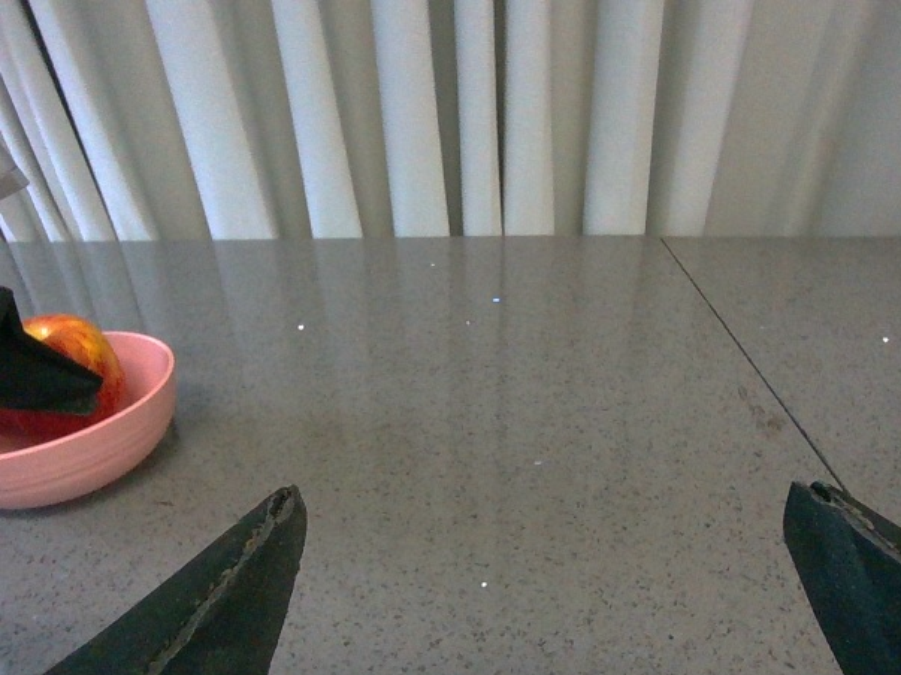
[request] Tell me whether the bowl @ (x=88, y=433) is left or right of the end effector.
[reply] Left
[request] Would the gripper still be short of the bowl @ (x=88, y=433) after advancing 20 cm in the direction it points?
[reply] No
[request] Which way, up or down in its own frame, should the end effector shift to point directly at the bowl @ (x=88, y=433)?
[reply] Down
